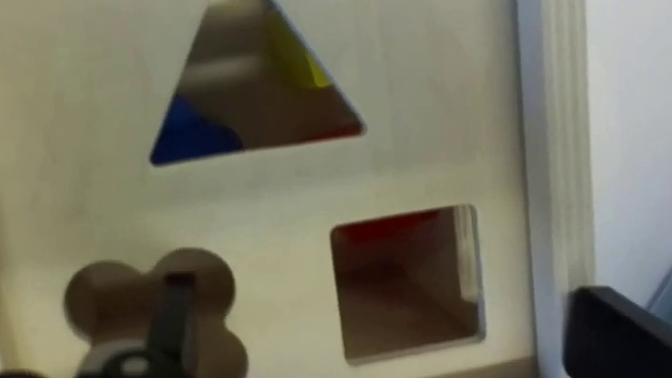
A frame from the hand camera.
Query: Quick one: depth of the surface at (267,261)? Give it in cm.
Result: around 15.7 cm
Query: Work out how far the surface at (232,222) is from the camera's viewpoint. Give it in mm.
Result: around 154 mm
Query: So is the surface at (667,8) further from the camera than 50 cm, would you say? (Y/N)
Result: N
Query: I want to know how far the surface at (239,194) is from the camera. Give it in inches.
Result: around 6.1 in
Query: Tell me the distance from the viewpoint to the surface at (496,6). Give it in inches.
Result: around 6.4 in
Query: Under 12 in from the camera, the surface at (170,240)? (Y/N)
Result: Y
